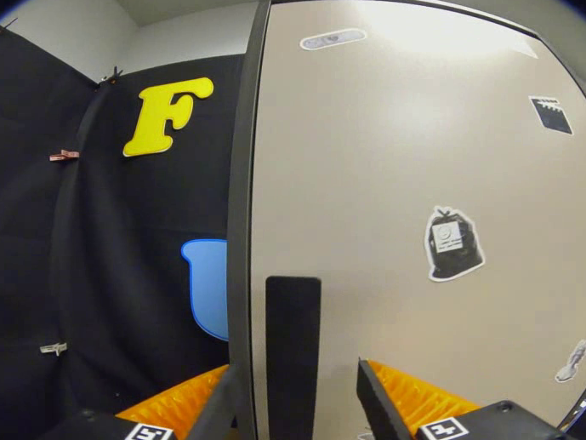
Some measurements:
| depth reading for the cabinet door at (425, 185) | 16.0 centimetres |
| depth reading for the dark handle at (293, 358) | 14.9 centimetres |
| depth reading for point (117, 341) | 35.8 centimetres |
| point (304, 417) depth estimate | 14.0 centimetres |
| range to point (451, 248) | 15.0 centimetres |
| camera depth of point (372, 263) | 15.7 centimetres |
| extra camera distance point (200, 45) compared to point (254, 359) | 30.7 centimetres |
